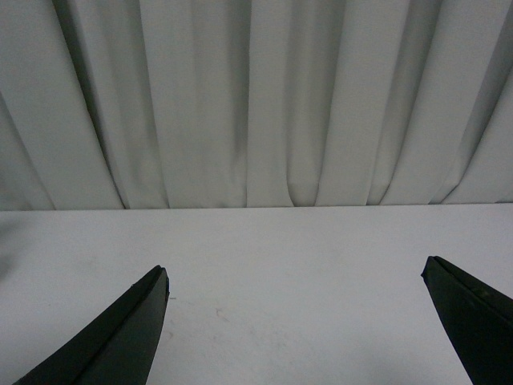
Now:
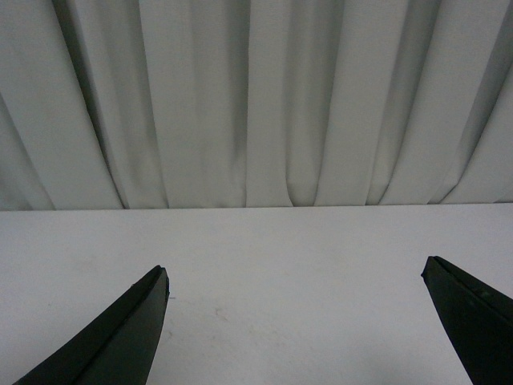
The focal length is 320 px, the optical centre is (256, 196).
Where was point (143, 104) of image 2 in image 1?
[144, 104]
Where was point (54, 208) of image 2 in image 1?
[55, 208]
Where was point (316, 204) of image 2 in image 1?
[317, 204]
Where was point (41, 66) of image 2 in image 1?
[41, 65]
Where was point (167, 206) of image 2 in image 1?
[168, 206]
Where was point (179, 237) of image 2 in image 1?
[179, 237]
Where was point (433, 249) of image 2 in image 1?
[433, 249]
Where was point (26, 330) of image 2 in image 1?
[27, 330]
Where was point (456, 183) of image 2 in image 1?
[457, 183]
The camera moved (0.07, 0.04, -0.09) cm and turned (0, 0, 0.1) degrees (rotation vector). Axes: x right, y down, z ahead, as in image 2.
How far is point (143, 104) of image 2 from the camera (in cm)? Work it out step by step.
Match in image 1: (144, 104)
Lens distortion: small
Corrected for the turn = (144, 104) rotated by (0, 0, -0.1) degrees = (144, 104)
Parallax in x = 144 − 143 = 1 px, too small to triangulate
Depth by eye ≈ 46.6 cm
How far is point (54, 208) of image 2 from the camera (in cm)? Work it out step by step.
Match in image 1: (55, 208)
Lens distortion: small
Corrected for the turn = (55, 208) rotated by (0, 0, -0.1) degrees = (55, 208)
Parallax in x = 55 − 54 = 1 px, too small to triangulate
Depth by eye ≈ 57.4 cm
